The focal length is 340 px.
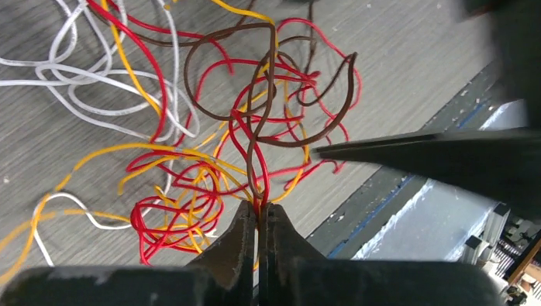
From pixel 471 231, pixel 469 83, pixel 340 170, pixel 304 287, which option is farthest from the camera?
pixel 471 231

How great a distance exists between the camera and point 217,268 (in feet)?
0.239

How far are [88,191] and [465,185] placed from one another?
6.72 inches

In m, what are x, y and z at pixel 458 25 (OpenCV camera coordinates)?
(0.181, -0.122, 0.326)

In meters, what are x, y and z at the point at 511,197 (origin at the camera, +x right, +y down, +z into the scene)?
(0.067, 0.012, 0.092)

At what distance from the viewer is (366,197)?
0.365m

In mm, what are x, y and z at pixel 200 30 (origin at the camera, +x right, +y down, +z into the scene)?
(-36, -62, 171)

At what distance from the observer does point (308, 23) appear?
211 millimetres

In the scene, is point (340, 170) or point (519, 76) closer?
point (519, 76)

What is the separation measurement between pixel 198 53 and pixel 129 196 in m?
0.088

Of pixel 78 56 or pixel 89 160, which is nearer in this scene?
pixel 78 56

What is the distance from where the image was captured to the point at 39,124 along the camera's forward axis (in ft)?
0.476

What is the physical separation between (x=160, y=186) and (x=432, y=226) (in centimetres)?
50.1

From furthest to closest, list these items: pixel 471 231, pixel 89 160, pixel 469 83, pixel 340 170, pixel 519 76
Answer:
pixel 471 231, pixel 469 83, pixel 340 170, pixel 89 160, pixel 519 76

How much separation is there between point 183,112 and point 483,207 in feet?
2.496

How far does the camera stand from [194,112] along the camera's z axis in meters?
0.190

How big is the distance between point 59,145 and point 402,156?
0.495ft

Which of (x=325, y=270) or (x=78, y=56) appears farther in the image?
(x=78, y=56)

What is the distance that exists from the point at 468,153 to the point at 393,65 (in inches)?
7.93

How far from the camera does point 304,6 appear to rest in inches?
8.07

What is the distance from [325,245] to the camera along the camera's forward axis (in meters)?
0.356

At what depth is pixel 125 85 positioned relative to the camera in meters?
0.156

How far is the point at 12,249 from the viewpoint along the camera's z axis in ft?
0.524
